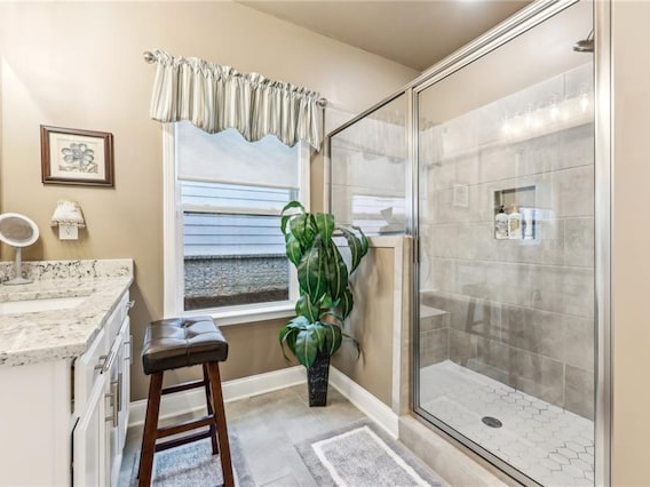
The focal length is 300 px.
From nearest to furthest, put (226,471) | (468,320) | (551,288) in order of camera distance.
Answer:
1. (226,471)
2. (551,288)
3. (468,320)

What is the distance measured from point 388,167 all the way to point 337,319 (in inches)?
46.1

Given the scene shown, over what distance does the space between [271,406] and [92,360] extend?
1498 millimetres

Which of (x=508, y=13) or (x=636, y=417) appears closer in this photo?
(x=636, y=417)

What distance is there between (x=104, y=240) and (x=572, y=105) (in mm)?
2870

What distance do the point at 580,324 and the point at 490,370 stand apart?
66 cm

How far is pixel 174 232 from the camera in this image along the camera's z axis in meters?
1.94

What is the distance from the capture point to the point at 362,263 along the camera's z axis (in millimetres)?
2063

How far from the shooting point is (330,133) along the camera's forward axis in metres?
2.45

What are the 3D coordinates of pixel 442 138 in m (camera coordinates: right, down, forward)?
(0.85, -0.76, 2.18)

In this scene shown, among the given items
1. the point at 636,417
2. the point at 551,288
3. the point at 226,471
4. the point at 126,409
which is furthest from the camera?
the point at 551,288

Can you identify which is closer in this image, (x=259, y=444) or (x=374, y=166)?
(x=259, y=444)

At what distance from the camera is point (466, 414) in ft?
5.79

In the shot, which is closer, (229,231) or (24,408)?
(24,408)

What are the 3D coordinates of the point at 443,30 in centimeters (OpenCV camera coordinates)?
(98, -176, 249)

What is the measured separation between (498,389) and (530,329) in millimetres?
462

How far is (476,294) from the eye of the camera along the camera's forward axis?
2.23 meters

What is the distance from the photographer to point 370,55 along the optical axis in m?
2.76

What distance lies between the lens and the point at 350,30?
2.45 metres

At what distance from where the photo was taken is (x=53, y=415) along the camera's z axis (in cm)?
64

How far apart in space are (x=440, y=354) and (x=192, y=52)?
2.65 m

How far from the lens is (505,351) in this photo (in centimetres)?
211

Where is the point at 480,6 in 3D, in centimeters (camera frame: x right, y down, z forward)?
(115, -176, 223)
